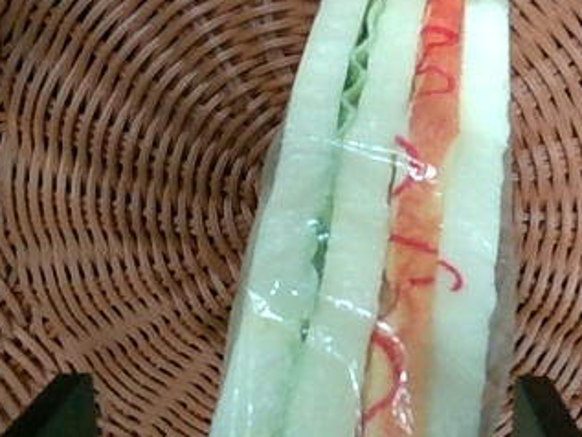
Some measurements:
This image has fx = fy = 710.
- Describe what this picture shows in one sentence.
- A wrapped sandwich with green and orange fillings and thin red strips lies on a brown woven surface, with two dark gripper tips at the bottom corners.
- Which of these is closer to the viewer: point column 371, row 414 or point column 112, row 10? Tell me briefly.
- I'd say point column 371, row 414.
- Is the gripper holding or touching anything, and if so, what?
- The gripper does not appear to be holding anything, as its two dark fingertips are open and apart.
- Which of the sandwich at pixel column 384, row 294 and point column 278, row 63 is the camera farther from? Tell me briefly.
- Point column 278, row 63 lies farther out.
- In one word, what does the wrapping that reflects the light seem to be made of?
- Plastic
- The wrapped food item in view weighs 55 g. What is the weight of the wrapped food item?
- 55 g
